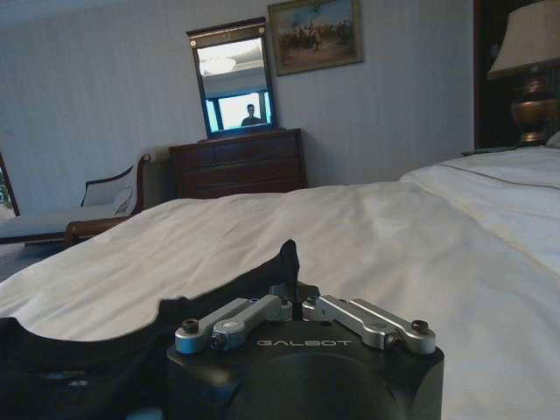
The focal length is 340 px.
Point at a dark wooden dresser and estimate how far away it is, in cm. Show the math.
Location: (259, 162)
Opposite edges: (175, 174), (303, 158)
Span in pixels = sqrt((303 - 175)^2 + (174 - 158)^2) = 129 px
Physical span: about 112.2 cm
Distance from the camera = focal length * physical span / span in pixels = 340 * 112.2 / 129 = 295.7 cm
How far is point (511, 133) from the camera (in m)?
2.812
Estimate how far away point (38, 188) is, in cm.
371.8
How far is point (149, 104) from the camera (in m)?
3.390
